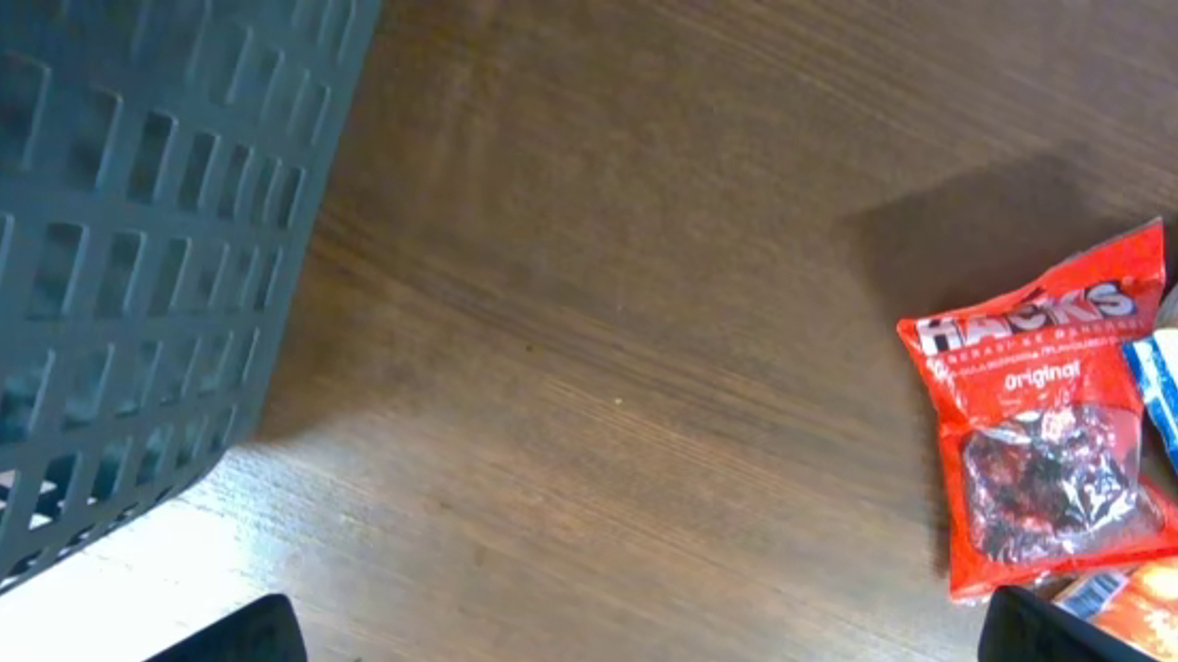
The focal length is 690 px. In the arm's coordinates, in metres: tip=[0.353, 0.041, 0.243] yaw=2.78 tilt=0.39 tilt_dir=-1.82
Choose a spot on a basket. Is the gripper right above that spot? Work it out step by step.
Basket: pixel (137, 235)
Spot straight below the gripper: (669, 416)
Error right in the image ≈ -0.164 m
Error up in the image ≈ 0.069 m
Image right, in the arm's axes = (cos(yaw), sin(yaw)) = (cos(2.78), sin(2.78)) = (-0.935, 0.354)
Image up, in the arm's axes = (-sin(yaw), cos(yaw)) = (-0.354, -0.935)
Move = error right × image right + error up × image up = -0.164 × (-0.935, 0.354) + 0.069 × (-0.354, -0.935) = (0.129, -0.123) m
Goal = tip + move = (0.353, 0.041) + (0.129, -0.123) = (0.482, -0.082) m
Length of the move = √(0.129² + (-0.123)²) = 0.178 m
Lined up (within 0.02 m)? 0.178 ≥ 0.02, so no
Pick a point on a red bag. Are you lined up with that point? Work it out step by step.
Red bag: pixel (1040, 426)
Spot straight below the gripper: (669, 416)
Error right in the image ≈ 0.165 m
Error up in the image ≈ 0.002 m
Image right, in the arm's axes = (cos(yaw), sin(yaw)) = (cos(2.78), sin(2.78)) = (-0.935, 0.354)
Image up, in the arm's axes = (-sin(yaw), cos(yaw)) = (-0.354, -0.935)
Move = error right × image right + error up × image up = 0.165 × (-0.935, 0.354) + 0.002 × (-0.354, -0.935) = (-0.155, 0.057) m
Goal = tip + move = (0.353, 0.041) + (-0.155, 0.057) = (0.198, 0.098) m
Length of the move = √((-0.155)² + 0.057²) = 0.165 m
Lined up (within 0.02 m)? 0.165 ≥ 0.02, so no
